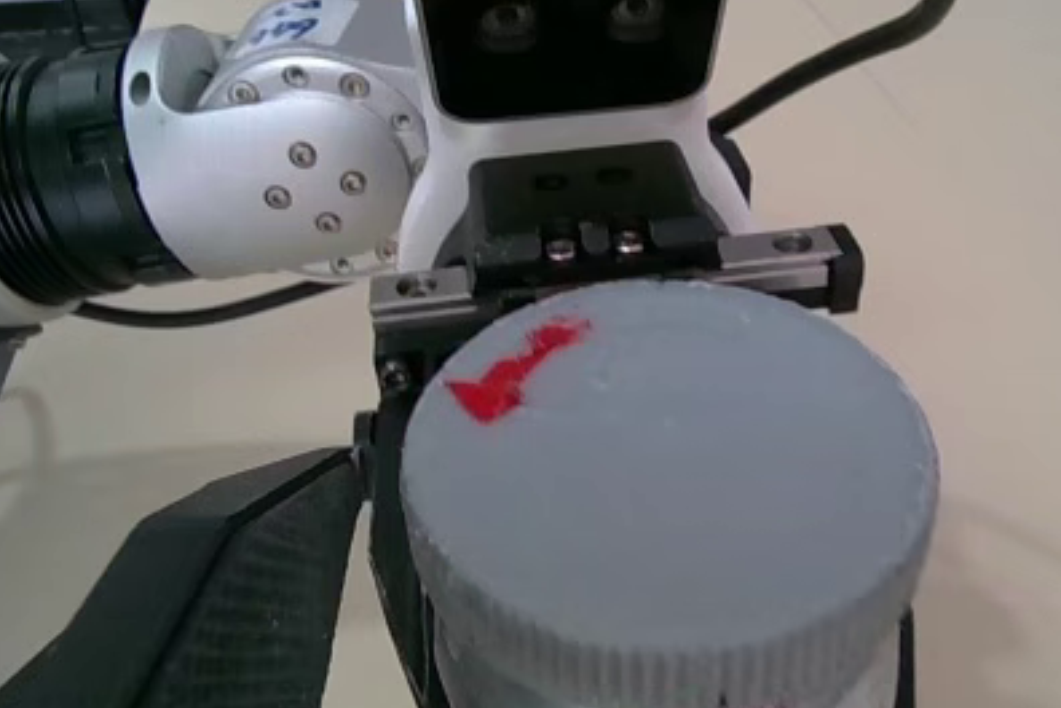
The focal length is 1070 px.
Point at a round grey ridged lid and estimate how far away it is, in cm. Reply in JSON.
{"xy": [673, 484], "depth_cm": 8.5}
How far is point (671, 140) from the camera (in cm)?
17.3
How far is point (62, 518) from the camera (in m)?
0.33
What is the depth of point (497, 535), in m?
0.08
